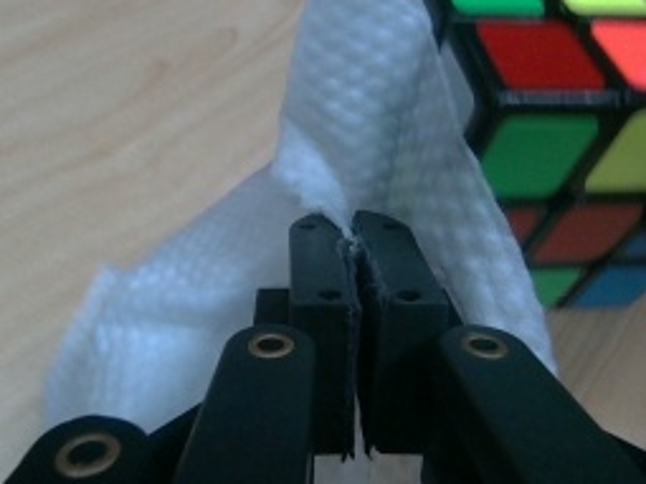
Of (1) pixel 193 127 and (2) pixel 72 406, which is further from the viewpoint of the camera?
(1) pixel 193 127

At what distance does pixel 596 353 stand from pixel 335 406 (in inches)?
5.61

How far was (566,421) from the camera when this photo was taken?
0.188ft

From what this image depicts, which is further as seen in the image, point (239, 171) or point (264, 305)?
point (239, 171)

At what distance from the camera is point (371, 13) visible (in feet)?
0.296

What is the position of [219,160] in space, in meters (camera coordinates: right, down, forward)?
(-0.041, -0.032, 0.214)

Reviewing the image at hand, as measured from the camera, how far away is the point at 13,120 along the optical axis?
211mm

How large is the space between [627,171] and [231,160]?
0.515ft

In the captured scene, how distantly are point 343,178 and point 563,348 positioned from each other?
0.123 m

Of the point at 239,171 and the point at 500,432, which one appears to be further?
the point at 239,171

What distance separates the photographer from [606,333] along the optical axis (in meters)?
0.194

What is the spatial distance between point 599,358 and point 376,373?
141 mm

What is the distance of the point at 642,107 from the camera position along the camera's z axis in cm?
7.2

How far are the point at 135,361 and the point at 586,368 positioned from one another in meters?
0.143

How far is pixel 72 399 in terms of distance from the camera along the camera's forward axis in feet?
0.488

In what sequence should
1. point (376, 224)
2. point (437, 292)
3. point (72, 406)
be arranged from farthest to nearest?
point (72, 406) → point (376, 224) → point (437, 292)

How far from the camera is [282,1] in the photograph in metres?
0.289

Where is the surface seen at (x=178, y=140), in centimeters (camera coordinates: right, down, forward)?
(-5.8, -4.1, 21.8)

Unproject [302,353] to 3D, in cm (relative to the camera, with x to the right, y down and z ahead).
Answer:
(-0.3, 1.4, 6.9)

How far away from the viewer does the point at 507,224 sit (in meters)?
0.086

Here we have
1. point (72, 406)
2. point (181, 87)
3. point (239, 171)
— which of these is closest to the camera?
point (72, 406)

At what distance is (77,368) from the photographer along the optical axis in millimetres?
156
